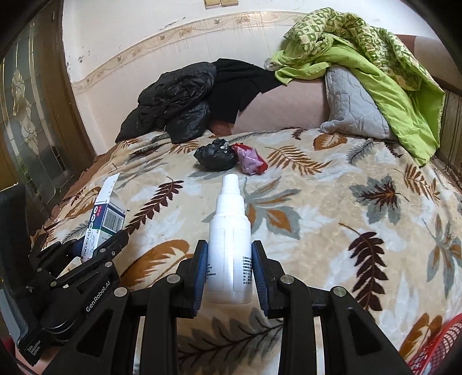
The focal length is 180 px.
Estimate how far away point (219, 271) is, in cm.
10.1
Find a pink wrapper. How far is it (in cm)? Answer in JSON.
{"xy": [249, 159], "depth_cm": 33.1}
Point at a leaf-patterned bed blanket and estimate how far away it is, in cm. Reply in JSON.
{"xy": [332, 207], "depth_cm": 25.4}
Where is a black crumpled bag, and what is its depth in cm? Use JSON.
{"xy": [215, 157], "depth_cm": 37.7}
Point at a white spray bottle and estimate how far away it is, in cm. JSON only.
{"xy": [229, 245], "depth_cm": 10.8}
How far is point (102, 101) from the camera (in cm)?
80.3
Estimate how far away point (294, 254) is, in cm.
20.5
